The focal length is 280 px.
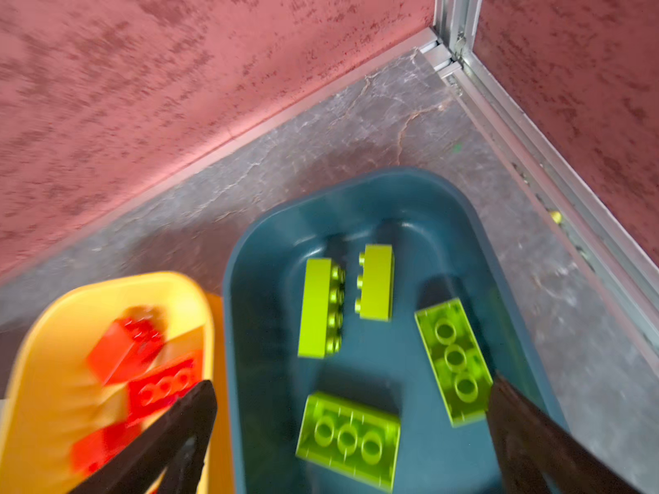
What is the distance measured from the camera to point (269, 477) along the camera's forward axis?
0.170 m

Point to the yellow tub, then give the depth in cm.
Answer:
(41, 342), 22.9 cm

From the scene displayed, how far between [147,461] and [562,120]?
34.4 centimetres

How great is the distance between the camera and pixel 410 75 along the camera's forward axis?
269mm

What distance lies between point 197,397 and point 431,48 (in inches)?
14.14

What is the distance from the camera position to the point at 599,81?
193 mm

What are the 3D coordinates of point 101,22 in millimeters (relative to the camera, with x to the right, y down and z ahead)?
(-165, -153, 209)

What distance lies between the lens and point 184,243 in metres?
0.293

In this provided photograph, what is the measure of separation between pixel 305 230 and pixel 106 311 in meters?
0.184

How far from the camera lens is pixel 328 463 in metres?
0.180

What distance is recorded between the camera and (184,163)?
32.3cm

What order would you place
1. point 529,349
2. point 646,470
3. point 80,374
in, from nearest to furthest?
point 529,349
point 646,470
point 80,374

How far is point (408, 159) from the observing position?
0.246m

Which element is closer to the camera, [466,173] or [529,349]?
[529,349]

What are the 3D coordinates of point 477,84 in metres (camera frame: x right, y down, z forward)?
(0.168, -0.172, 0.298)

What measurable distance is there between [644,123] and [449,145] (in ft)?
0.418

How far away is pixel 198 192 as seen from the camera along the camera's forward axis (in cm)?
30.7

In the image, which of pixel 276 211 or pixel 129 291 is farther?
pixel 129 291
